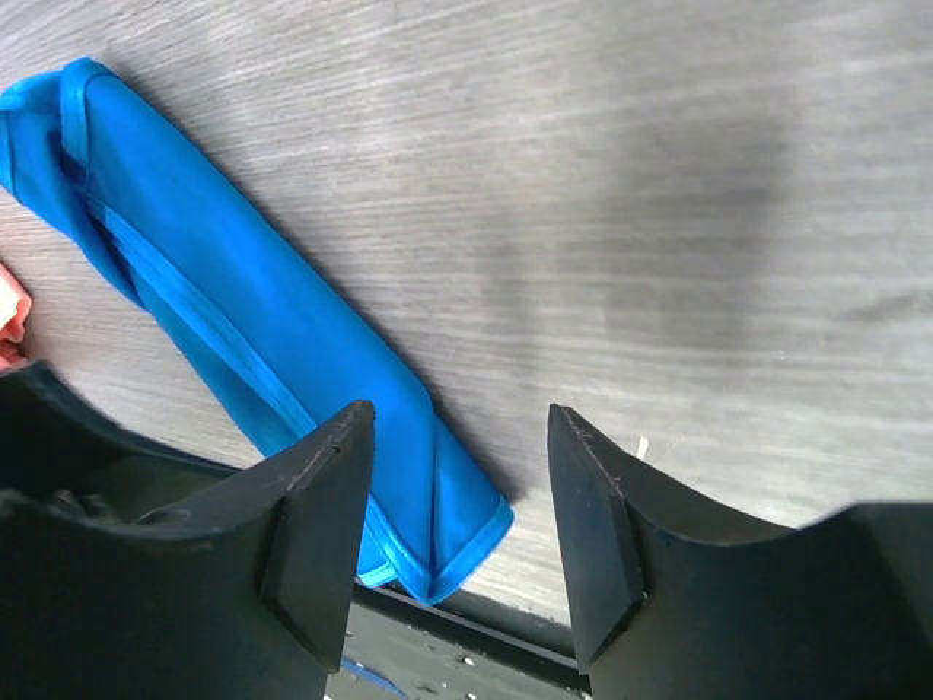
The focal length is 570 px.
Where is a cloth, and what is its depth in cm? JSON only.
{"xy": [92, 159], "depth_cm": 23.6}
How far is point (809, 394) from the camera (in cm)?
15.2
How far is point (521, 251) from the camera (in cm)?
17.9
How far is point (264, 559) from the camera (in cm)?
7.1
